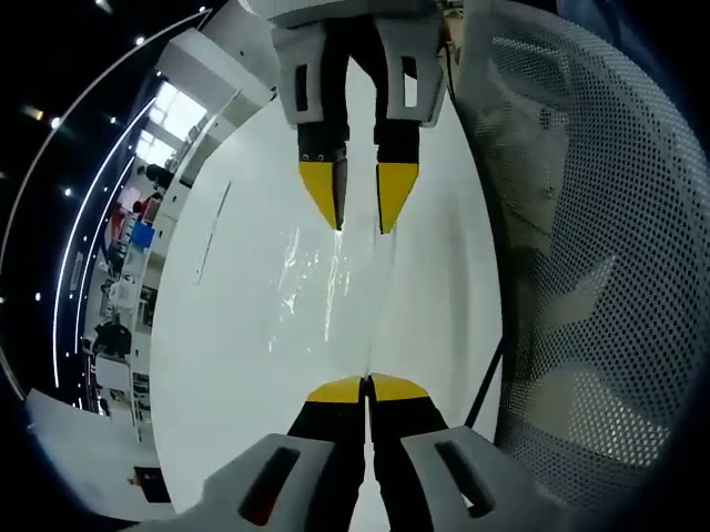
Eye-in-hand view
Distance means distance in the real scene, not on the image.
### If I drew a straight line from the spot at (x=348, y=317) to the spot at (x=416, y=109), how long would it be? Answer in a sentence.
The distance from the spot at (x=348, y=317) to the spot at (x=416, y=109) is 197 mm.

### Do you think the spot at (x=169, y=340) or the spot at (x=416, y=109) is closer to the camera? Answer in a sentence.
The nearer to the camera, of the spot at (x=169, y=340) and the spot at (x=416, y=109), is the spot at (x=416, y=109).

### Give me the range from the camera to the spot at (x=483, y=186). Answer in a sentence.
As far as I can tell, the spot at (x=483, y=186) is 206 mm from the camera.

